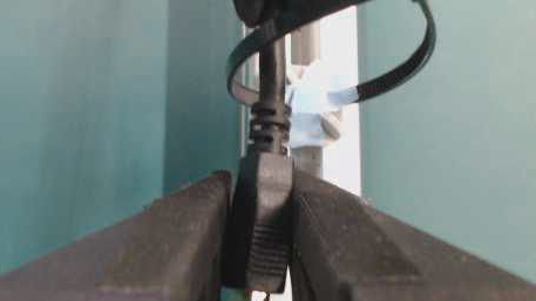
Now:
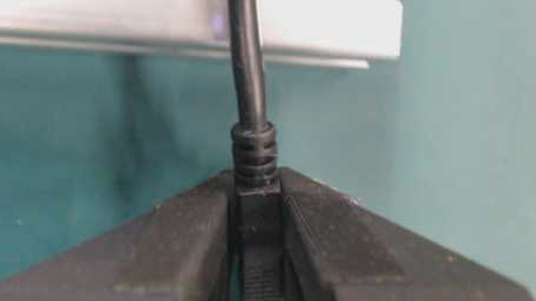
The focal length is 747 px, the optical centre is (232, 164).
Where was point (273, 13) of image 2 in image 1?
out of view
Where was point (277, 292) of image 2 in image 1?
moved
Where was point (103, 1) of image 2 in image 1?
out of view
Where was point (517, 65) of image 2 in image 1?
out of view
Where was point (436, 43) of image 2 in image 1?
out of view
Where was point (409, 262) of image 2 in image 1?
on the gripper
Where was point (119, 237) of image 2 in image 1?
on the gripper
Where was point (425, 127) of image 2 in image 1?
out of view
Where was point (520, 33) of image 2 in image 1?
out of view
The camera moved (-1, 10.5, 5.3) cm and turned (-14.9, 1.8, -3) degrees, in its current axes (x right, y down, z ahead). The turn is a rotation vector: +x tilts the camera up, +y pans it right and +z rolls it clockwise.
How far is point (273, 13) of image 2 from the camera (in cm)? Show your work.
In image 1: out of view, so can't triangulate
Estimated depth ≈ 13.9 cm
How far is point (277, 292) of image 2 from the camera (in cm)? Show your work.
In image 1: it moved, so can't triangulate
Estimated depth ≈ 14.2 cm
